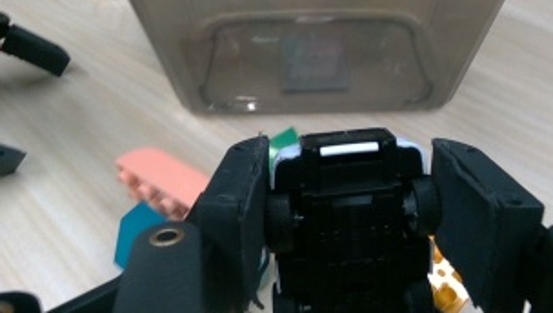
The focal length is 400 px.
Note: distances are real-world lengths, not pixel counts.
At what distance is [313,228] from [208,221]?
3.1 cm

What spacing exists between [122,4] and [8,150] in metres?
0.20

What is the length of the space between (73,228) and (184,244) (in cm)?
19.7

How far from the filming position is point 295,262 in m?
0.10

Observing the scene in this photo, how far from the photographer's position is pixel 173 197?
0.20 metres

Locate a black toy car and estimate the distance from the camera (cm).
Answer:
(350, 224), 9.4 cm

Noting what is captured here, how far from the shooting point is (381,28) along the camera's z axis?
0.673 ft

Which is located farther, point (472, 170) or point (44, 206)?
point (44, 206)

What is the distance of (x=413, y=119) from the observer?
267 millimetres

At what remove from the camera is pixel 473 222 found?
0.246ft

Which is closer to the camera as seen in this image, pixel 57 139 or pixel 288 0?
pixel 288 0

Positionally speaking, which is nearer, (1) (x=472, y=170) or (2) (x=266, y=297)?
(1) (x=472, y=170)

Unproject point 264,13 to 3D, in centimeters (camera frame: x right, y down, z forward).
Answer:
(-0.6, -7.3, 20.1)

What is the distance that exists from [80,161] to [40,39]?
0.10 metres

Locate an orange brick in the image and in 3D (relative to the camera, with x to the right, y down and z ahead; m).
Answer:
(160, 179), at (-0.059, 0.012, 0.212)

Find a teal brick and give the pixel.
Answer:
(137, 233)

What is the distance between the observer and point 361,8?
0.637 ft

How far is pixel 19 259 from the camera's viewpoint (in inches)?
8.90

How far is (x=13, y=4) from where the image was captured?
38.8 cm

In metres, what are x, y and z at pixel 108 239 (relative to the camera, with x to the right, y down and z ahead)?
(-0.092, 0.045, 0.229)
